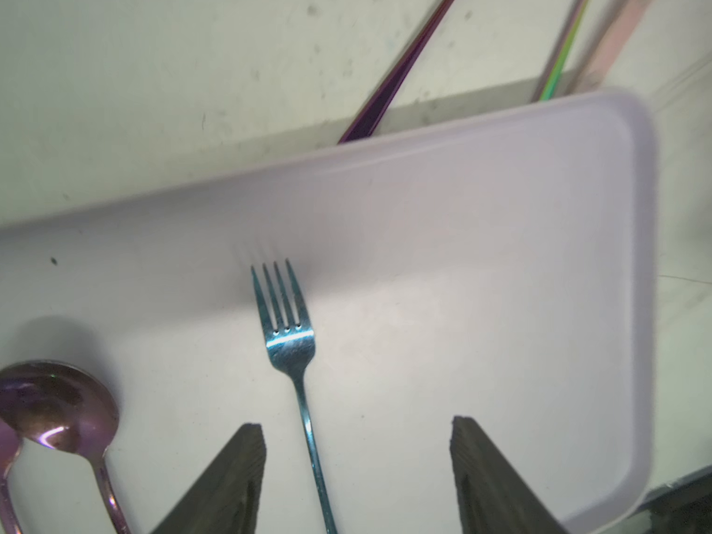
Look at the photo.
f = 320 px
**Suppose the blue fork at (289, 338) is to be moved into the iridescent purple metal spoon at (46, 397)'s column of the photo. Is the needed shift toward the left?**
Yes.

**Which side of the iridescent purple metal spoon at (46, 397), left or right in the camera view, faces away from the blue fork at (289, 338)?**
Left.

